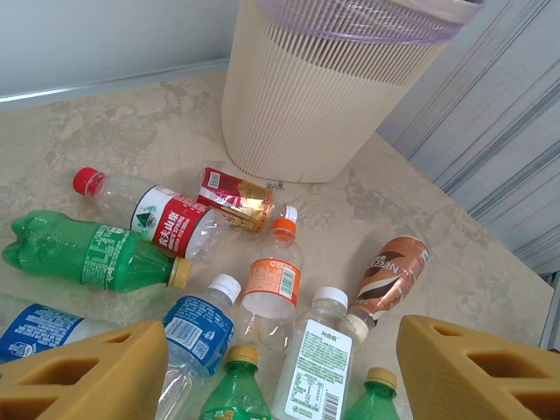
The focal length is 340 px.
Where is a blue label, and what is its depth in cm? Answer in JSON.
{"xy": [195, 324], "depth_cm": 29.2}
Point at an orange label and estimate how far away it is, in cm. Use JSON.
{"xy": [275, 276], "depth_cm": 35.3}
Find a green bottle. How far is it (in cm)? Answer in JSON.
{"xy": [84, 253], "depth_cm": 30.2}
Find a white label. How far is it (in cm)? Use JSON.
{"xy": [316, 395], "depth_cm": 31.1}
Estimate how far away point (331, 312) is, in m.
0.385
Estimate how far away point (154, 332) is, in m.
0.086
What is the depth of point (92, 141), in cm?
45.0
